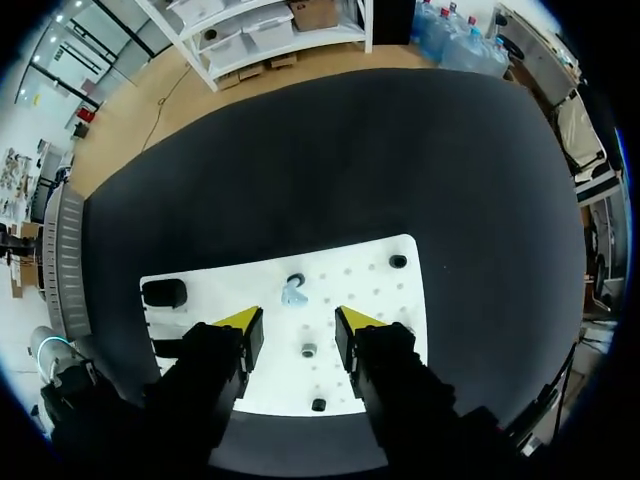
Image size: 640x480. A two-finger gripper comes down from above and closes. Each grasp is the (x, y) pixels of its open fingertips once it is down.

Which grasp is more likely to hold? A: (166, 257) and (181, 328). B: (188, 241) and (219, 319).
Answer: A

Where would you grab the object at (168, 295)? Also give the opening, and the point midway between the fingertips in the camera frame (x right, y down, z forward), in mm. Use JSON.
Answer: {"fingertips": [[166, 268], [171, 315]], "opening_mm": 50, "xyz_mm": [-143, 61, 178]}

